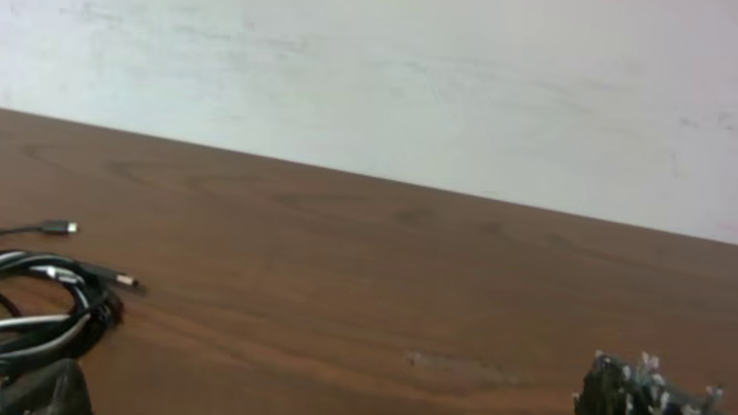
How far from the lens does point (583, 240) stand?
553mm

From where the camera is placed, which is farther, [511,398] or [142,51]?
[142,51]

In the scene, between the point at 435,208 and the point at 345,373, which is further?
the point at 435,208

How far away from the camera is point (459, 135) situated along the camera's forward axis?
592 mm

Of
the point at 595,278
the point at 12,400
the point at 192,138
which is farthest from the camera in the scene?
the point at 192,138

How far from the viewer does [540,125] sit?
0.577m

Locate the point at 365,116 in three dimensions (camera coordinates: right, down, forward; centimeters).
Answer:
(-0.6, -10.7, 59.5)

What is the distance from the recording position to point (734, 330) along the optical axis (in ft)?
1.467

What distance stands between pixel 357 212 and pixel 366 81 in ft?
0.515

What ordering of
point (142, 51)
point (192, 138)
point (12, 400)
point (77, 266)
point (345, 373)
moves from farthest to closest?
point (192, 138) → point (142, 51) → point (77, 266) → point (345, 373) → point (12, 400)

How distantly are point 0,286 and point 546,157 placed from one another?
0.551 meters

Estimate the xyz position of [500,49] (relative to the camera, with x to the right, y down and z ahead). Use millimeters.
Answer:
(138, -166, 546)

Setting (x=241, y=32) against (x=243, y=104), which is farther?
(x=243, y=104)

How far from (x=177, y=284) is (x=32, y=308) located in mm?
101

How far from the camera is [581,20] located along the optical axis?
0.527m

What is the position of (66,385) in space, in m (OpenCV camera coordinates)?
(-0.054, 0.032, 0.082)

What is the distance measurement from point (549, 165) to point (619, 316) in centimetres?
21.2

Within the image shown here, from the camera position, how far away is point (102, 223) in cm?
43.4

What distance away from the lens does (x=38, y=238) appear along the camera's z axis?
0.397 metres

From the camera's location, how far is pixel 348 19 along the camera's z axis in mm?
549

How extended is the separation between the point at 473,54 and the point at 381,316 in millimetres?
316

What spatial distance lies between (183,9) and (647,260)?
1.891 ft

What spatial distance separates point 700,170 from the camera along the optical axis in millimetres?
579
